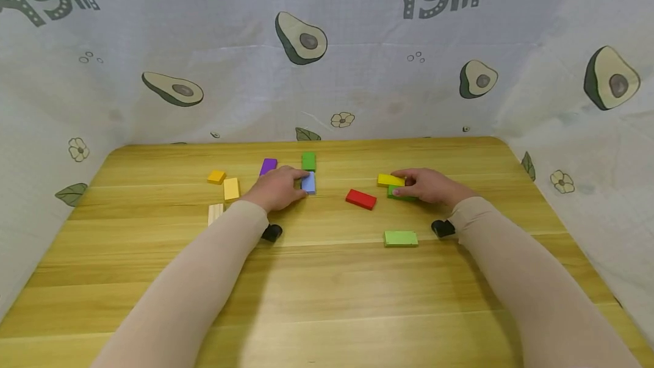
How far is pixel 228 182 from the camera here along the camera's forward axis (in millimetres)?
626

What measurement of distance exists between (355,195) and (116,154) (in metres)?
0.575

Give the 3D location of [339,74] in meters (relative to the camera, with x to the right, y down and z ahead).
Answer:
(0.026, -0.246, 0.561)

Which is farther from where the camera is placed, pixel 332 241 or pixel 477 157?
pixel 477 157

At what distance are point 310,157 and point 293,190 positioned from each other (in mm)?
151

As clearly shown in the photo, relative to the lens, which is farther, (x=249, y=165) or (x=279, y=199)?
(x=249, y=165)

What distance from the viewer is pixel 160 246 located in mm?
541

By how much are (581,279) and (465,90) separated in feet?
1.474

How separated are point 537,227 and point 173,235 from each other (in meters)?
0.712

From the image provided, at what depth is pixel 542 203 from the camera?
600mm

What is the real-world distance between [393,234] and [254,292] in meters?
0.271

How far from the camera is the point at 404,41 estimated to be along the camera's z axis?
1.672ft

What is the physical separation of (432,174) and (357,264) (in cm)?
24.0

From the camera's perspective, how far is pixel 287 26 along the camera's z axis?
46.8cm

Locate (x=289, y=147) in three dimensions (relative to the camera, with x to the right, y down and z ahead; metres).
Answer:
(-0.092, -0.099, 0.696)

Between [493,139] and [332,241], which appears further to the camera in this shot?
[493,139]

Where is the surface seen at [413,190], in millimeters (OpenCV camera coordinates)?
(173, 15, 570)

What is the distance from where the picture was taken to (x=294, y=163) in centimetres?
67.0

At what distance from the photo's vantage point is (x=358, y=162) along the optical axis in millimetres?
667

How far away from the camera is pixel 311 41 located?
493 mm

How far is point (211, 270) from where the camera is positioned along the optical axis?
37.9 centimetres
